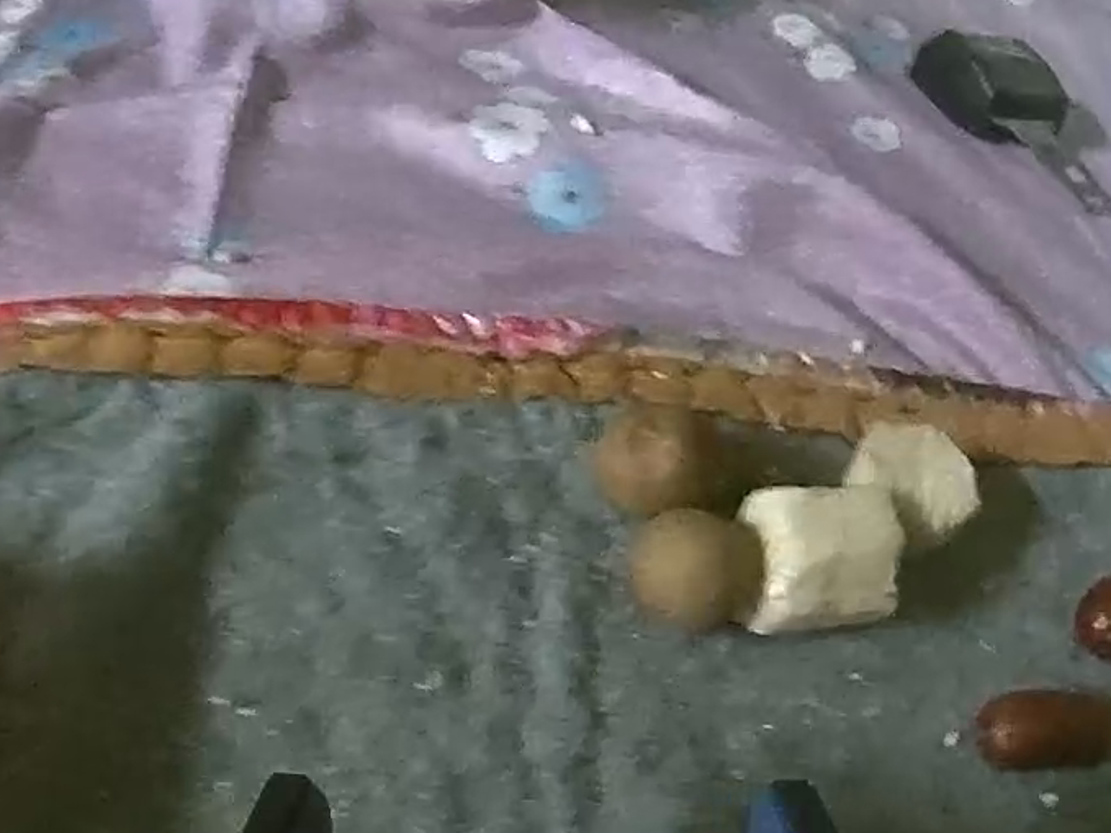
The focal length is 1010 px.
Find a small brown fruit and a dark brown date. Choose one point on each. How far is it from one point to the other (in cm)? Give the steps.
Small brown fruit: pixel (697, 570), depth ~ 17.6 cm
Dark brown date: pixel (1025, 733), depth ~ 17.6 cm
Offset in the image plane ~ 7.3 cm
Depth offset = 17.6 - 17.6 = 0.0 cm
Straight-line distance = sqrt(offset in the image plane**2 + depth offset**2) = sqrt(7.3**2 + 0.0**2) = 7.3 cm
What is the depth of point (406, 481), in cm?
19.7
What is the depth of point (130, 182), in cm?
24.7
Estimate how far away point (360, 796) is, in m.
0.165
